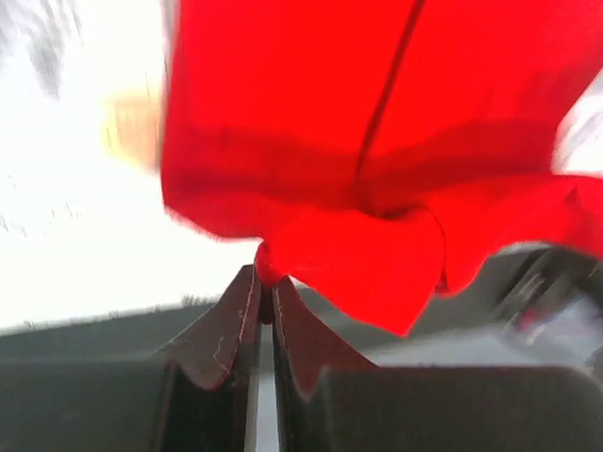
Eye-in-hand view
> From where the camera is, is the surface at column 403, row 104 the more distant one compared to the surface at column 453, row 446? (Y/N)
Y
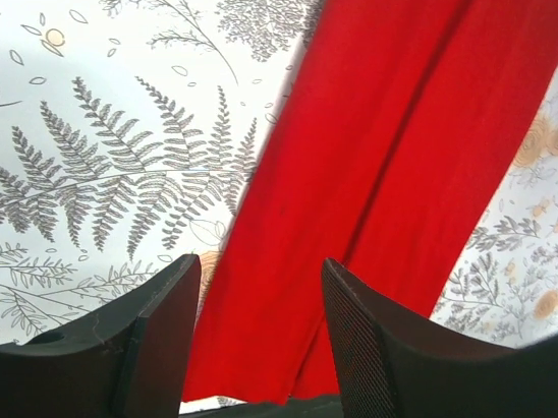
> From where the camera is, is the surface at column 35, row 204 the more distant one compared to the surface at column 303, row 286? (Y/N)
N
